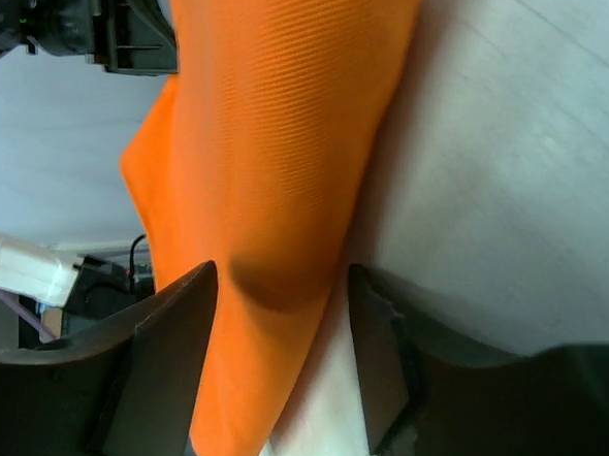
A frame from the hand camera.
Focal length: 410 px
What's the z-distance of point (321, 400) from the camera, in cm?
18.3 cm
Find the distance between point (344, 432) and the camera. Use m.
0.165 m
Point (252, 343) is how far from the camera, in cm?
15.3 cm
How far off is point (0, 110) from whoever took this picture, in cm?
60.8 cm
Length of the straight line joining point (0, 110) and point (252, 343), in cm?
67.6 cm
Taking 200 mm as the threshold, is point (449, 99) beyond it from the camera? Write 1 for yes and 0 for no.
0
